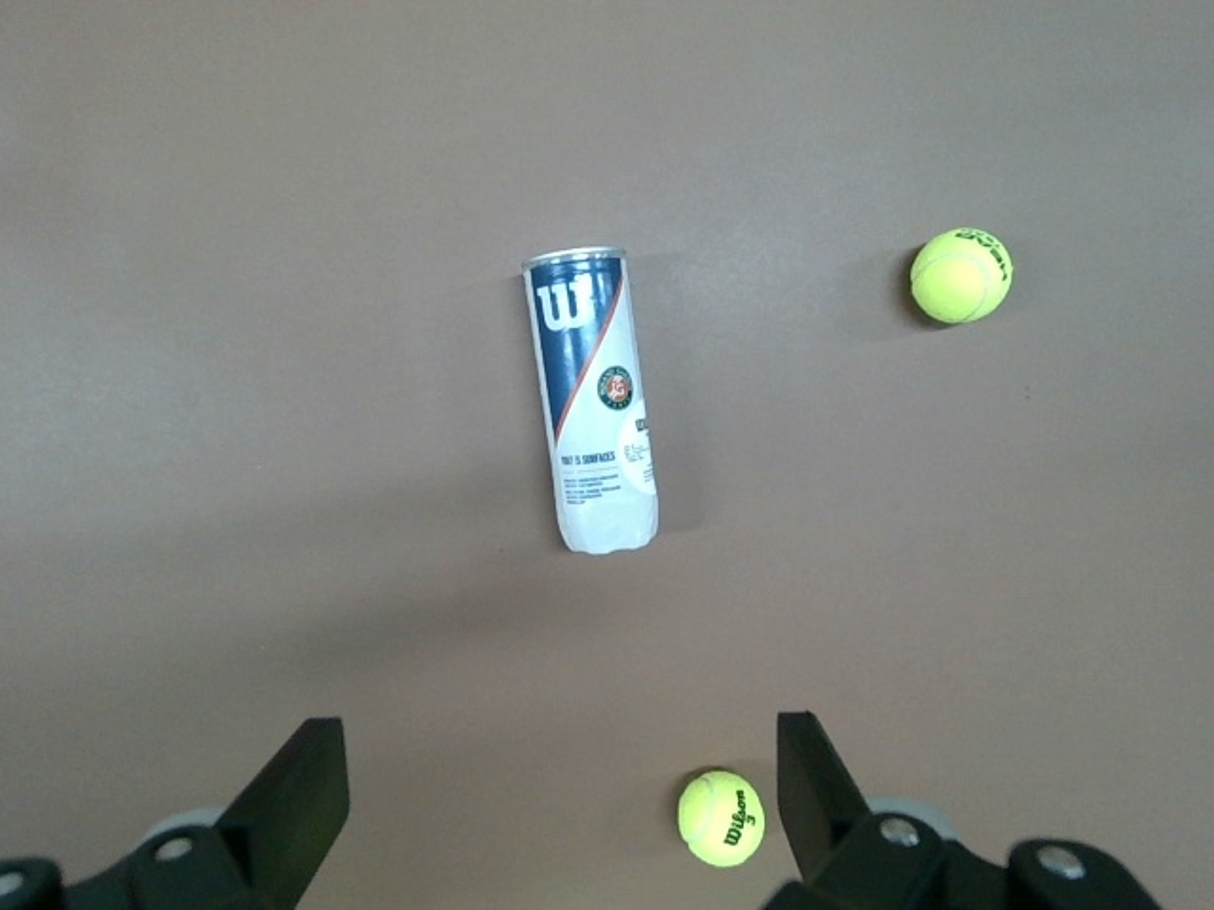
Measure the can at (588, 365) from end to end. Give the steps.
Real span: about 21.2 cm
Endpoints: (572, 249), (614, 551)
Apparent span = sqrt((614 - 572)^2 + (551 - 249)^2) = 305 px
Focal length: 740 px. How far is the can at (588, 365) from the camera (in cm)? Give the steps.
Depth = focal length * real span / apparent span = 740 * 21.2 / 305 = 51.4 cm
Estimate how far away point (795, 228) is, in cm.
55.5
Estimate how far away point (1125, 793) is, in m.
0.630
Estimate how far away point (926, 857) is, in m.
0.098
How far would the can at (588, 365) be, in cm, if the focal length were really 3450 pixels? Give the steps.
Depth = focal length * real span / apparent span = 3450 * 21.2 / 305 = 239.8 cm
